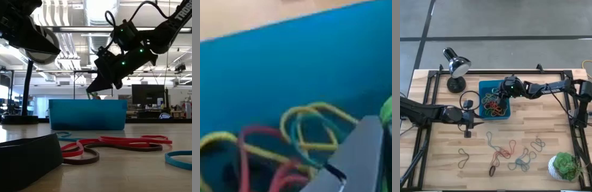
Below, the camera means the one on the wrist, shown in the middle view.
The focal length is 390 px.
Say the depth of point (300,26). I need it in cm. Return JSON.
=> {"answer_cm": 19}
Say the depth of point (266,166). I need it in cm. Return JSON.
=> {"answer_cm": 21}
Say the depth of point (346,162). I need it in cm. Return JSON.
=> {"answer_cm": 8}
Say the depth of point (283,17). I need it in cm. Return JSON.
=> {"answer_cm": 29}
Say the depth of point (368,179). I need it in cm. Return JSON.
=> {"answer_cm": 7}
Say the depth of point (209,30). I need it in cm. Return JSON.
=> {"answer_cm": 29}
